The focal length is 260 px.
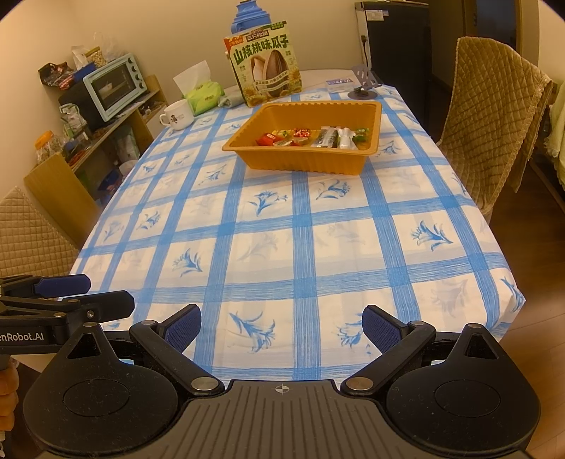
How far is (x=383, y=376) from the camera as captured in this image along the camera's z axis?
59mm

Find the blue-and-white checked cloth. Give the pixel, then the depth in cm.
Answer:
(304,230), 37.9 cm

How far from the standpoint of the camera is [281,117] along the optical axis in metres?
0.567

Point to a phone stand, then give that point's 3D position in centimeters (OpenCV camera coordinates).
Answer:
(364, 85), at (22.8, -44.0, 61.2)

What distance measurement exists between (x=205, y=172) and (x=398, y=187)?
1.281ft

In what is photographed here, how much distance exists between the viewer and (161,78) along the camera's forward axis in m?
1.281

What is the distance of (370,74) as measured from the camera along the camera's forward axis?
1.977 feet

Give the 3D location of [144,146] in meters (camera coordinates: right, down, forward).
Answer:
(-0.801, -0.569, 1.321)

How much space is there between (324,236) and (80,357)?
33.0cm

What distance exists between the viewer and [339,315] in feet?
0.945

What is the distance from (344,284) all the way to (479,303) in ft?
0.575

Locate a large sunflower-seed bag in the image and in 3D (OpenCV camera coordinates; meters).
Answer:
(266, 65), at (-0.047, -0.529, 0.655)

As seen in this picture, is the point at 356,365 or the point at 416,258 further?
the point at 416,258

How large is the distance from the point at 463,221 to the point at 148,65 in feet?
5.759

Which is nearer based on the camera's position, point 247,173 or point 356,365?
point 356,365

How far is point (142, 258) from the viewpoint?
1.382 ft

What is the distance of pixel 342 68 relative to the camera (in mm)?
1199

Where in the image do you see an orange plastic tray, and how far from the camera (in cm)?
(311, 161), 43.1 cm

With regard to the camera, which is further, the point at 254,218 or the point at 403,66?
the point at 403,66

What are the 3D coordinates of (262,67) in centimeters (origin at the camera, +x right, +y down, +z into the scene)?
(-5.7, -52.3, 65.5)

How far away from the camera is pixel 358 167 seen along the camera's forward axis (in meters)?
0.411

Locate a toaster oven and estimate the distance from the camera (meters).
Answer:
(113, 85), 1.059 meters
